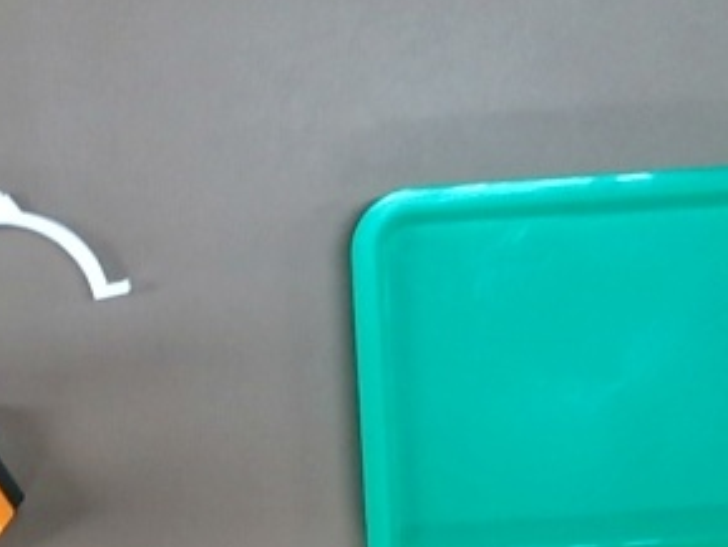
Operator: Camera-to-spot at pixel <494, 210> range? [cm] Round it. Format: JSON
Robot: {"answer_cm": 60}
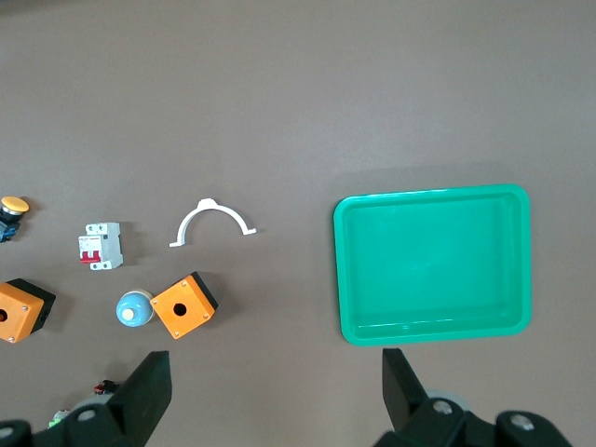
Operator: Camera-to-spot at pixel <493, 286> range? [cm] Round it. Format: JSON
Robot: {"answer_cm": 65}
